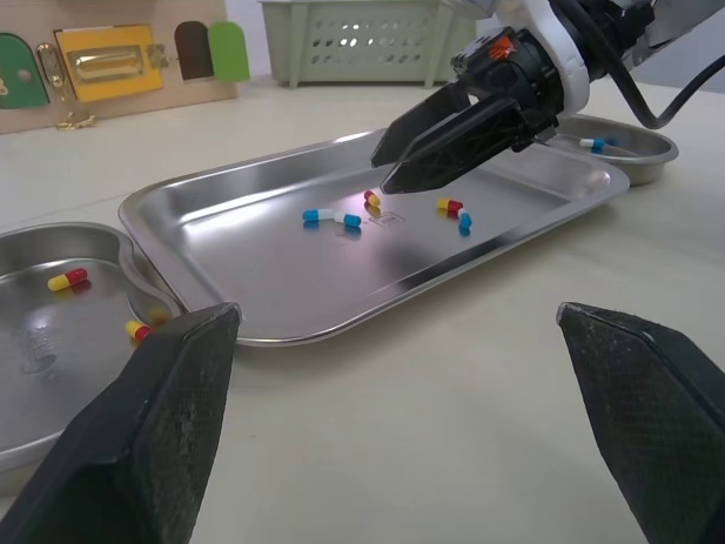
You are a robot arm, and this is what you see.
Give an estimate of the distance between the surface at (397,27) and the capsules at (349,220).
The distance is about 47.1 centimeters.

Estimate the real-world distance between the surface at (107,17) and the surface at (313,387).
The distance is about 55.3 centimeters.

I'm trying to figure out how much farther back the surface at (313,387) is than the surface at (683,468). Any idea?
My estimate is 11.6 centimeters.

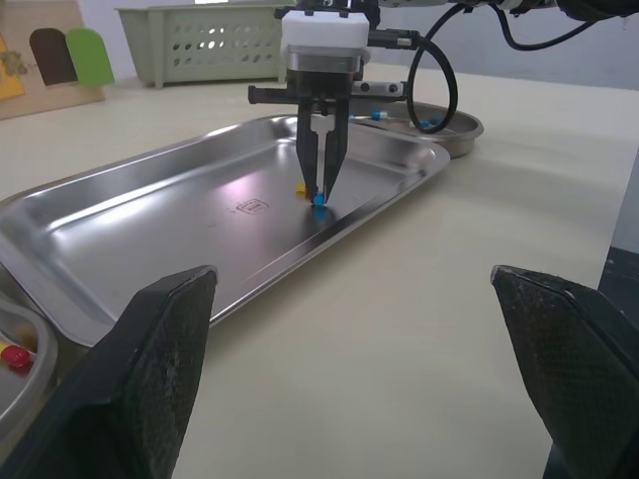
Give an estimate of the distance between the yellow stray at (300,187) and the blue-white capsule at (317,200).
The distance is about 3.2 centimeters.

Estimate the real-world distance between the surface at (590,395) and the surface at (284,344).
The distance is about 13.2 centimeters.

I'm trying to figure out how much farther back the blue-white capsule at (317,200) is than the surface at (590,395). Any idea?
My estimate is 22.7 centimeters.

